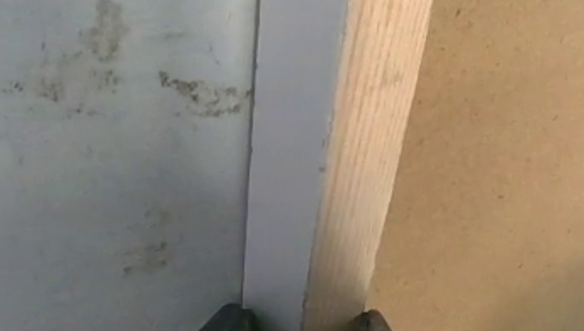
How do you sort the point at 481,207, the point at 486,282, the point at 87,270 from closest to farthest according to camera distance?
1. the point at 87,270
2. the point at 481,207
3. the point at 486,282

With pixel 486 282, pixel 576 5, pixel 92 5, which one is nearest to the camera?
pixel 92 5

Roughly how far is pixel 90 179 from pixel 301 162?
0.032 meters

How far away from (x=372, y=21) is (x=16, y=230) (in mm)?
60

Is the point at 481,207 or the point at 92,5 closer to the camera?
the point at 92,5

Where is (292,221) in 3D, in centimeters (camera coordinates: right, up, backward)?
(0.0, -0.9, -12.2)

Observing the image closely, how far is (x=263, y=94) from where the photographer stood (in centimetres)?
11.6

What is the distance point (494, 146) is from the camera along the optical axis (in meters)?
0.156

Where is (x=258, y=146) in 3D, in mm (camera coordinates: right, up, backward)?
(-5, 3, -122)

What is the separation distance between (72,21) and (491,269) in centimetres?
12.9

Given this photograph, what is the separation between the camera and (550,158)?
172 millimetres

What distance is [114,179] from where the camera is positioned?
11.4 cm

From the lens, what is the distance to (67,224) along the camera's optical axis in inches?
4.50

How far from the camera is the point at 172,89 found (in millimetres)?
111

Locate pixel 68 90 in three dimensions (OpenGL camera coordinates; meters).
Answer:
(-0.030, 0.010, -0.102)

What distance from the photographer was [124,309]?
0.432ft

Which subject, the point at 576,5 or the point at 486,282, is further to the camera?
the point at 486,282

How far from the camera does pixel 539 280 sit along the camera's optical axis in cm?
20.8

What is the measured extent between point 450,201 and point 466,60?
0.036 metres

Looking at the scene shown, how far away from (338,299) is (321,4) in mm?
57

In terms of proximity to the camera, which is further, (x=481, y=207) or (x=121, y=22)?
(x=481, y=207)

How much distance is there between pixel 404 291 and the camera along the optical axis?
16.8 centimetres
